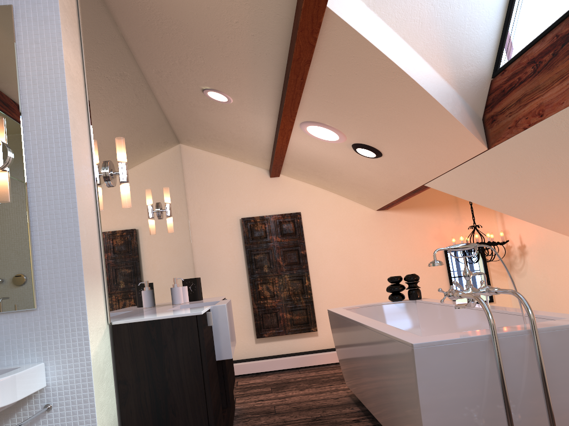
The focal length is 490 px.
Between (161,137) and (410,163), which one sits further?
(161,137)

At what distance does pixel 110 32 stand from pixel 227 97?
3.31ft

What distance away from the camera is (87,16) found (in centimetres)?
226

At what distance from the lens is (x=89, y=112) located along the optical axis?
6.86 ft

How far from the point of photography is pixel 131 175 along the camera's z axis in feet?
8.93

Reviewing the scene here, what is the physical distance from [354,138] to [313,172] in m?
1.33

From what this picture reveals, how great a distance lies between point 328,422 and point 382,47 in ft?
7.44

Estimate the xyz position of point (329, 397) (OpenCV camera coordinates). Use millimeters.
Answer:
(348, 1267, 3778)

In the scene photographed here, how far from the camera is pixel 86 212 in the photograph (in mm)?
1900

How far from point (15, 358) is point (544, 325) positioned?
1975 mm

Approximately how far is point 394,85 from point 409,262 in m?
3.12

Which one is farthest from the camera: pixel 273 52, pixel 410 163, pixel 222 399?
pixel 410 163

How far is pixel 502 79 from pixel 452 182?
100 cm

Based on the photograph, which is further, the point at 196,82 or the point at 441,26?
the point at 196,82

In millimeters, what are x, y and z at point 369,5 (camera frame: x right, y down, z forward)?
(400, -1068, 2308)

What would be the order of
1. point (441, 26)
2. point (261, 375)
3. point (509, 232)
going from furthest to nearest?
point (509, 232), point (261, 375), point (441, 26)

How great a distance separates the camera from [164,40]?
9.61ft

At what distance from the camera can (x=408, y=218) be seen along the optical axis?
5.44 m

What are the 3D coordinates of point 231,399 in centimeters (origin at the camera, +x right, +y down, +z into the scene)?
(-34, 107, 315)

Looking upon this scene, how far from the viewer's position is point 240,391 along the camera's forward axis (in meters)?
4.32

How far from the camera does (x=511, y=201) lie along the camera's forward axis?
3106mm

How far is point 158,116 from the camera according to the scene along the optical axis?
4051 millimetres

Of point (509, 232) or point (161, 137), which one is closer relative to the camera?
point (161, 137)
